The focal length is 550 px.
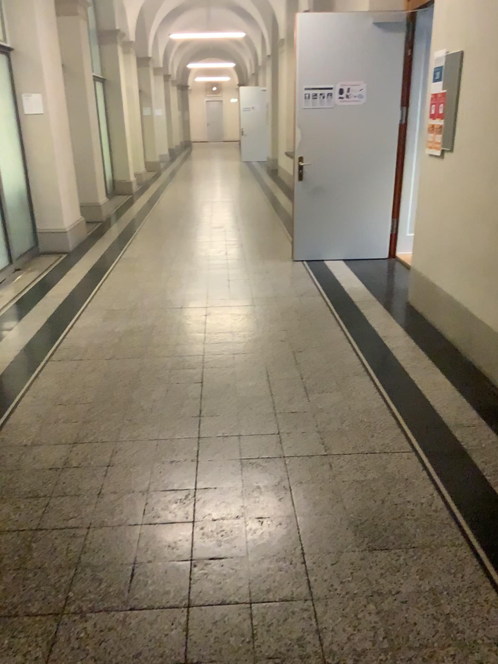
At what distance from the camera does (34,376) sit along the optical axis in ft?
11.1

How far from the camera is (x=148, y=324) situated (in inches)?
164

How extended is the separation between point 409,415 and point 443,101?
219 centimetres

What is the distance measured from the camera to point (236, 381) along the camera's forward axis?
3273 millimetres

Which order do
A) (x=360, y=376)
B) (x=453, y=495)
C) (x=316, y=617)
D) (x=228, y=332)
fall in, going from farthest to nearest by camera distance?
(x=228, y=332) → (x=360, y=376) → (x=453, y=495) → (x=316, y=617)

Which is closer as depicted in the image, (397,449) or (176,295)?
(397,449)

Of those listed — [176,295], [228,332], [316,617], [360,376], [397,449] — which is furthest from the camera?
[176,295]

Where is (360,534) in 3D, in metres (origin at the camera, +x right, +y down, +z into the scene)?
(0.42, 0.78, 2.06)

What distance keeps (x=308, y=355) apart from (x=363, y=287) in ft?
5.17

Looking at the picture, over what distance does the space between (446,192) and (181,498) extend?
2.70 metres

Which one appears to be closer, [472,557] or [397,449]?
[472,557]

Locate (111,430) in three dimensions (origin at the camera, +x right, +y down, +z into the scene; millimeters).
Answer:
(-688, 534, 2783)

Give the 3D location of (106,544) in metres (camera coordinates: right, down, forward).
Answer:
(-0.52, 0.81, 2.04)

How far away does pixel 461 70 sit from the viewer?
11.2 feet

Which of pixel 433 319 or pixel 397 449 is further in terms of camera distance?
pixel 433 319

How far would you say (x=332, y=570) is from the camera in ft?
6.24

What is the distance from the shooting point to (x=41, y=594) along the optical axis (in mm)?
1827

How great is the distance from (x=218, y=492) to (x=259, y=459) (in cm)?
30

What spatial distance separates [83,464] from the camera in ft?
8.24

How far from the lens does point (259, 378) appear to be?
3.30 meters

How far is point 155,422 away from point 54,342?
56.0 inches

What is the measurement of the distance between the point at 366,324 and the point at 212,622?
2.74 meters

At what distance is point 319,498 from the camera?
7.45 ft
